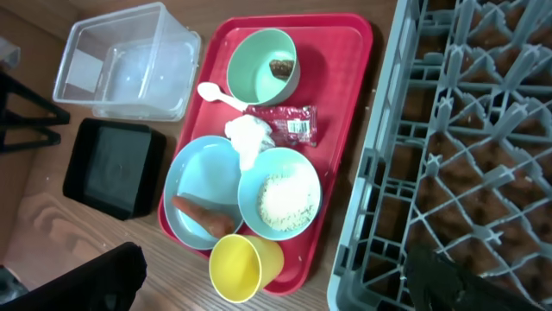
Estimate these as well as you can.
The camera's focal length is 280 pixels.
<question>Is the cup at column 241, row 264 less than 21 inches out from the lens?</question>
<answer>Yep</answer>
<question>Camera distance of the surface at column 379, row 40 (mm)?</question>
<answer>385 millimetres</answer>
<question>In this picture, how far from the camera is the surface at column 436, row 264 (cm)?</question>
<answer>7.8 centimetres</answer>
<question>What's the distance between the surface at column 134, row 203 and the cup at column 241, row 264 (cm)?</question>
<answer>25.3 centimetres</answer>
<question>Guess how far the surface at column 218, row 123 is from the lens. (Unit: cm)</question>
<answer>49.6 centimetres</answer>
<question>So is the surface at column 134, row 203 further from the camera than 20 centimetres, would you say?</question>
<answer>Yep</answer>
